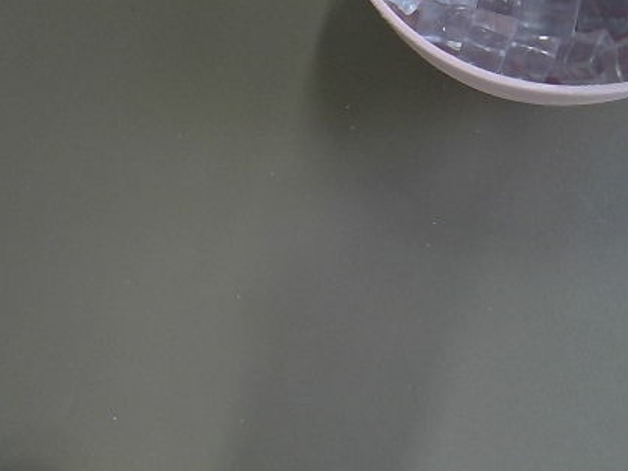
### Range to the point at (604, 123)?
~35.3 cm

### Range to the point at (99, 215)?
~39.7 cm

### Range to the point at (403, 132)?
~37.1 cm

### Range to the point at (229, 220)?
~38.2 cm

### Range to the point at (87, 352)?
~38.8 cm

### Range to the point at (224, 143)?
~38.8 cm

